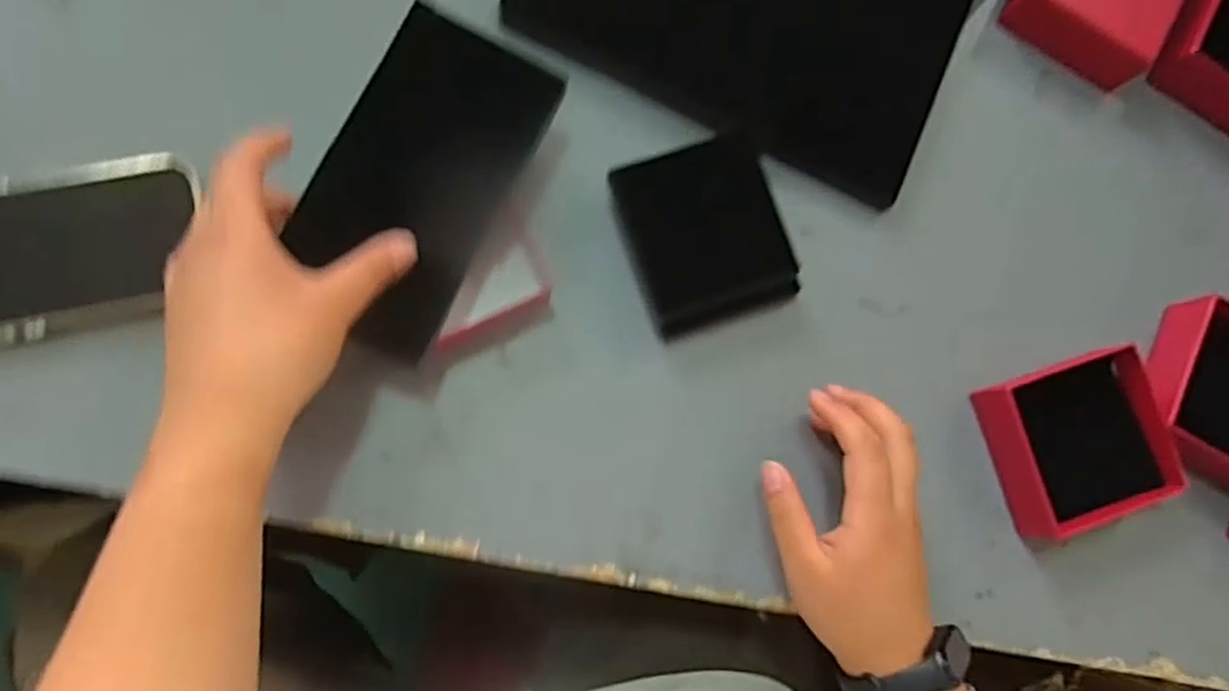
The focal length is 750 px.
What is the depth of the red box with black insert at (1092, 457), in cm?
42.9
